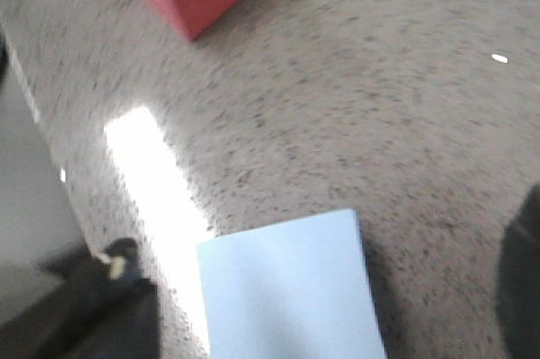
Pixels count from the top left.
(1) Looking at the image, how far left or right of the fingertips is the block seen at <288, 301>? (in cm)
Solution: 1.2 cm to the left.
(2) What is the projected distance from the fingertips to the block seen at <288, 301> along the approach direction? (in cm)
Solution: About 6.4 cm.
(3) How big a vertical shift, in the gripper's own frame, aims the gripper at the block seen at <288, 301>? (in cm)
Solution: 5.6 cm down.
